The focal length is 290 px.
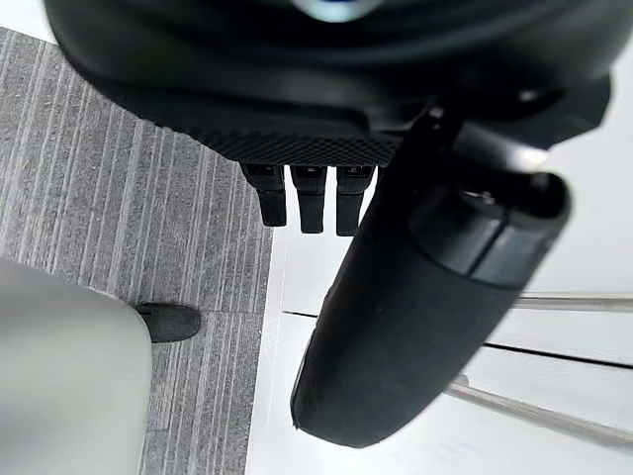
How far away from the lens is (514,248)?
0.144 ft

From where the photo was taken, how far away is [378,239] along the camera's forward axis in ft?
0.165

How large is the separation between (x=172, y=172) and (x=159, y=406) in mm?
435

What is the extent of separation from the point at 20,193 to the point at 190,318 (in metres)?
0.337

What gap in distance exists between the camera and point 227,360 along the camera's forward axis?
1.921 feet

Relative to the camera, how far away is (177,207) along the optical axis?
0.575 metres

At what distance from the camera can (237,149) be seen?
7.9cm

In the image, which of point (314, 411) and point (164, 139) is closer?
point (314, 411)

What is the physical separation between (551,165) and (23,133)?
28.97 inches

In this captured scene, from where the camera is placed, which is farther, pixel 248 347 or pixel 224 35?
pixel 248 347

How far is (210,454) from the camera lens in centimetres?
55.5

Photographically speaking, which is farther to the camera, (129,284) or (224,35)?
(129,284)

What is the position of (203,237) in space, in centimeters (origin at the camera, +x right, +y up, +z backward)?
(-25.5, 2.9, -58.9)

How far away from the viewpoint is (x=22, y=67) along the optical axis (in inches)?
18.98

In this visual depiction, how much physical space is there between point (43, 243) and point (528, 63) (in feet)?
2.180

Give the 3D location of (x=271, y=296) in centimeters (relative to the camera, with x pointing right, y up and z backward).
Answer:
(-12.4, -9.4, -61.6)

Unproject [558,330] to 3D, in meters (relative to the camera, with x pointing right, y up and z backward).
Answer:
(0.147, -0.051, -0.190)

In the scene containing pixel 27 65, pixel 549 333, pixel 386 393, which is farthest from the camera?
pixel 27 65

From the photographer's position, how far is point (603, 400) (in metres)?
0.166

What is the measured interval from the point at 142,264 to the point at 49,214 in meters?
0.161

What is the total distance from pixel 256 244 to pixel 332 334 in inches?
23.57

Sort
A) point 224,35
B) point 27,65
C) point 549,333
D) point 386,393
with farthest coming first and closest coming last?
point 27,65, point 549,333, point 386,393, point 224,35

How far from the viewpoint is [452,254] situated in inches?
1.76
